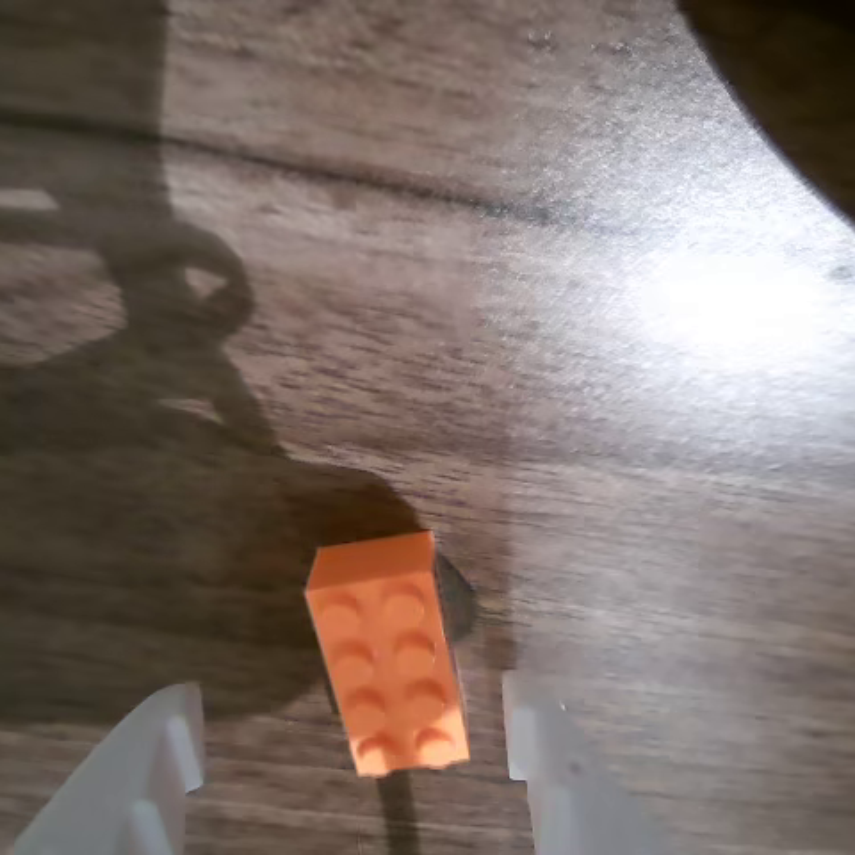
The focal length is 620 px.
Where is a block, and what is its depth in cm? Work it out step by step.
Position in the image: (373, 592)
Edge pixels: (365, 542), (405, 768)
Size in pixels = sqrt((405 - 365)^2 + (768 - 542)^2) = 230 px
Actual size: about 3.4 cm
Distance = focal length * actual size / size in pixels = 620 * 3.4 / 230 = 9.2 cm
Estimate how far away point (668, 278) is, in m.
0.092
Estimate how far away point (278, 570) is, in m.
0.106
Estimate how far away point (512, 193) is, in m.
0.087
